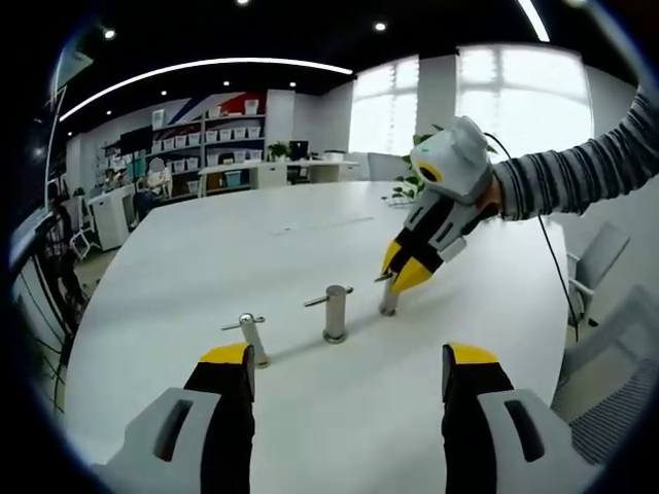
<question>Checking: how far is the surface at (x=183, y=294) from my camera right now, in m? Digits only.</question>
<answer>0.263</answer>
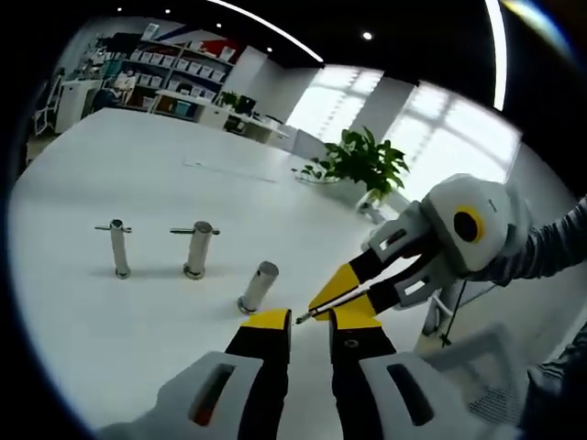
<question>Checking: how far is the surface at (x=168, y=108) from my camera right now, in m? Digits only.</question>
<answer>2.933</answer>
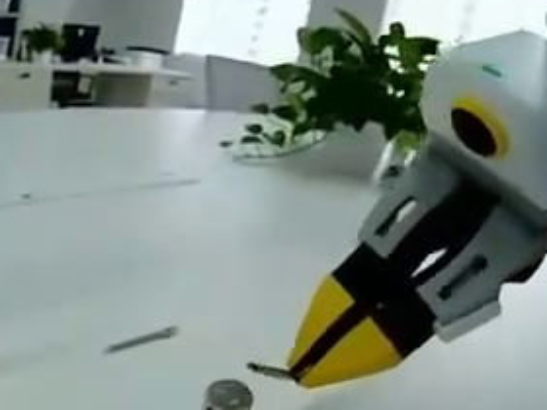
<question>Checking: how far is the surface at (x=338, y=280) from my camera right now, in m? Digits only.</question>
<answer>0.192</answer>
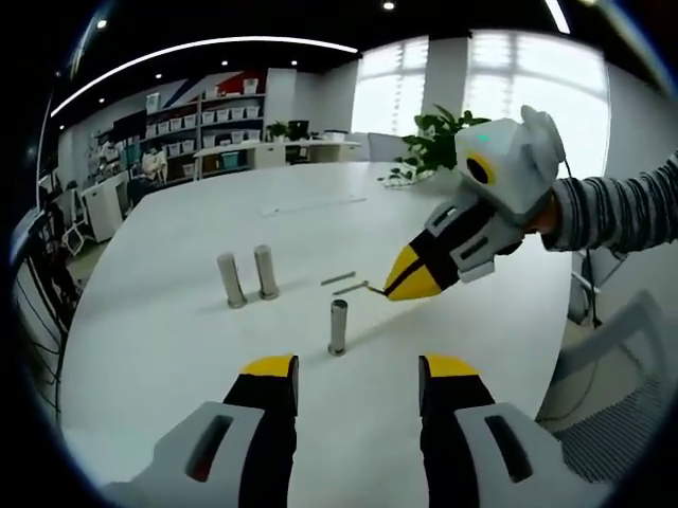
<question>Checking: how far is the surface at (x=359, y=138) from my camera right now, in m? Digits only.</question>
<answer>3.706</answer>
